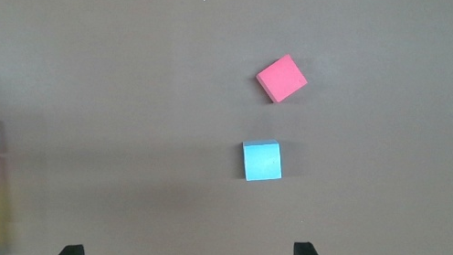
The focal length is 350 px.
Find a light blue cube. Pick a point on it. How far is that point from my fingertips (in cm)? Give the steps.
Where the fingertips would meet: at (189, 249), depth ≈ 16.4 cm
Light blue cube: at (262, 164), depth ≈ 59.8 cm
Ahead = object depth - fingertip depth = 59.8 - 16.4 = 43.4 cm
Right of the fingertips ≈ 9.4 cm
Down from the fingertips ≈ 1.4 cm
Distance = √(ahead² + right² + down²) = √(43.4² + 9.4² + 1.4²) = 44.4 cm
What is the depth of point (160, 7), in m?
0.645
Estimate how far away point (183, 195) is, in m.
0.666
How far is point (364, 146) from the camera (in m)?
0.643
